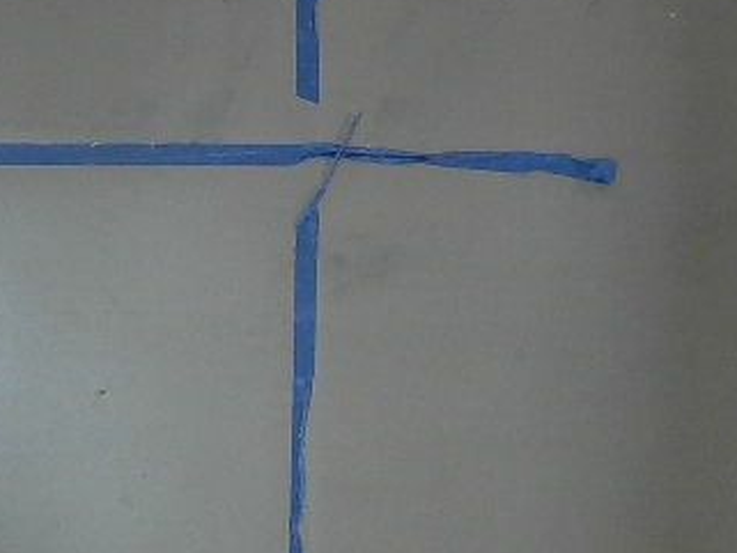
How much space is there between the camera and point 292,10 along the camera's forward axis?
462mm

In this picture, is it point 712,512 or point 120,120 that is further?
point 712,512

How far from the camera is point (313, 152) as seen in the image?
18.53 inches

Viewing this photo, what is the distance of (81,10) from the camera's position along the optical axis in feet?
1.49

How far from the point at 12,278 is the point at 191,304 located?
82mm

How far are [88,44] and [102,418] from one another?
0.17 metres

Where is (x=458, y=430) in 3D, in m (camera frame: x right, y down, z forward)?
(0.040, 0.070, 0.491)

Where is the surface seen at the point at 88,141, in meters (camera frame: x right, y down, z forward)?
(-0.124, -0.060, 0.462)

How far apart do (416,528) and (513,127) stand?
0.19m

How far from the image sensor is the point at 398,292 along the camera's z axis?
48.1 cm

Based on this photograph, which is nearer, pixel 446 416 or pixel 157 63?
pixel 157 63

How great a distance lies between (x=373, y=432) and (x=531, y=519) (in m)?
0.08

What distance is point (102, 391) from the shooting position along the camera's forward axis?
0.48m

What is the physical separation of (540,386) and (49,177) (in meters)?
0.24

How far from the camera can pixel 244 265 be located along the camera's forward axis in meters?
0.47

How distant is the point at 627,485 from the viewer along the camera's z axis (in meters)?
0.50

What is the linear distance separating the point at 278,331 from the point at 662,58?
0.20 m

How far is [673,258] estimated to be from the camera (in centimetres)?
48.9

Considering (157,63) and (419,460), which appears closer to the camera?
(157,63)

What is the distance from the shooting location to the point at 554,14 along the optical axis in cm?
47.2

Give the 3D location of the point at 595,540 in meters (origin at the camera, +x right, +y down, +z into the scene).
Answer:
(0.102, 0.120, 0.503)
